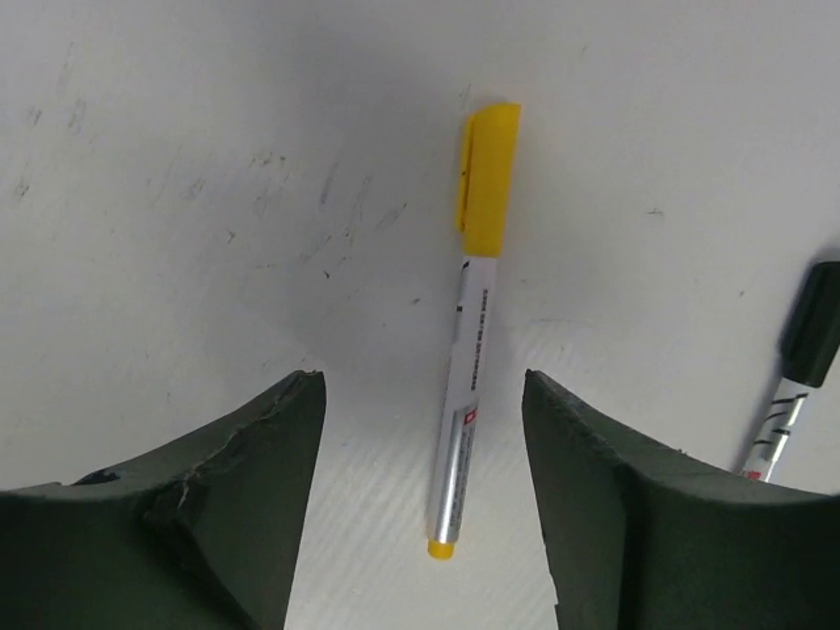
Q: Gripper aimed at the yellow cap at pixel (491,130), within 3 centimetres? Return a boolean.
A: false
